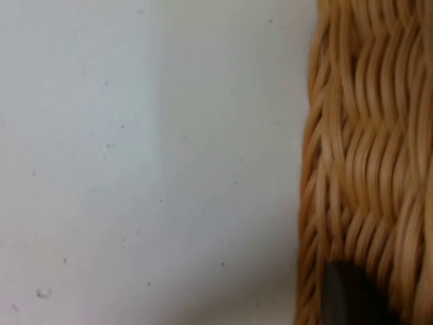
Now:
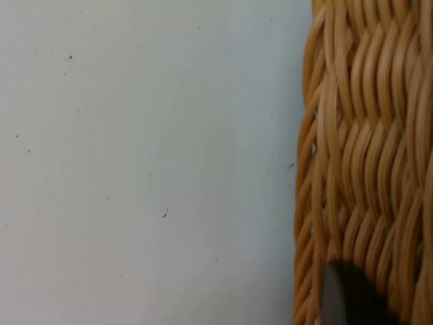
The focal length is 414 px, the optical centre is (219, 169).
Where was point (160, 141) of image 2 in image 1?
out of view
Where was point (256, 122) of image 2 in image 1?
out of view
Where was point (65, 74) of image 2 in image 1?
out of view
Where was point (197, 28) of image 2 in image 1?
out of view
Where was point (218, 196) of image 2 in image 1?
out of view
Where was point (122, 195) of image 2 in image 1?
out of view
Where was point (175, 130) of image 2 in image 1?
out of view
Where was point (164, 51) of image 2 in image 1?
out of view
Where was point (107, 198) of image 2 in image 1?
out of view
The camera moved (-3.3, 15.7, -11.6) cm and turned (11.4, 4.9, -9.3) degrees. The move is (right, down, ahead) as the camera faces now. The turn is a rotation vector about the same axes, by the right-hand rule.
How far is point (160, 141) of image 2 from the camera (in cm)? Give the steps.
Match in image 1: out of view, so can't triangulate
Depth ~ 22.1 cm
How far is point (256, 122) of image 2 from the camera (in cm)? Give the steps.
Match in image 1: out of view, so can't triangulate
Depth ~ 26.2 cm
